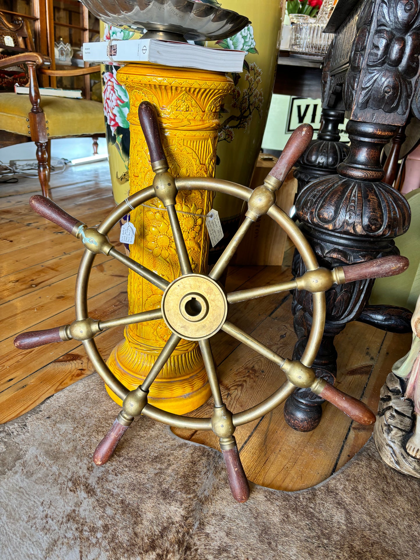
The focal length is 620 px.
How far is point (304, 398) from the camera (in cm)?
115.2
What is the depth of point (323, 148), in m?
1.61
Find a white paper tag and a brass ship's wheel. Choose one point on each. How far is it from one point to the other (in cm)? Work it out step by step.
White paper tag: at (214, 227), depth ≈ 112.6 cm
Brass ship's wheel: at (205, 300), depth ≈ 96.8 cm
Offset in the image plane ≈ 12.9 cm
Depth offset = 112.6 - 96.8 = 15.8 cm
Straight-line distance = √(offset in the image plane² + depth offset²) = √(12.9² + 15.8²) = 20.4 cm
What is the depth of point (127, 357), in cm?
126.0
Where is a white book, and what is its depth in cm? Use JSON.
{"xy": [164, 54], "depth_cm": 96.7}
